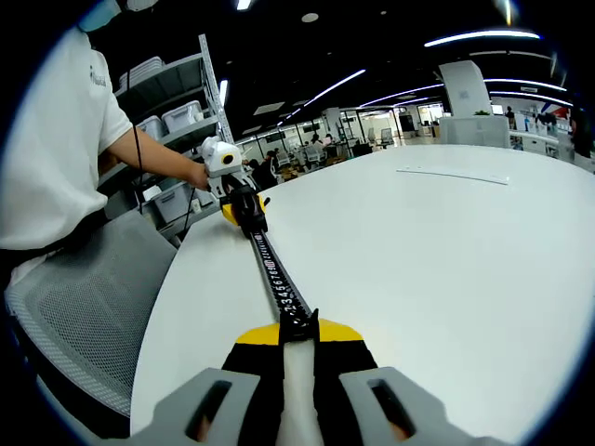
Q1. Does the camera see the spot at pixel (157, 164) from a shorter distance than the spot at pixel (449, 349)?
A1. nope

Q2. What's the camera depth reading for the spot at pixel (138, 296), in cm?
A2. 22.8 cm

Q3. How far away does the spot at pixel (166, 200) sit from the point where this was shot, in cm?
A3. 119.7 cm

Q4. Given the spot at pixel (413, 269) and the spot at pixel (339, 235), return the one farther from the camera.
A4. the spot at pixel (339, 235)

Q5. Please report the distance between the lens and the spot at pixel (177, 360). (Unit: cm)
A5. 11.6 cm

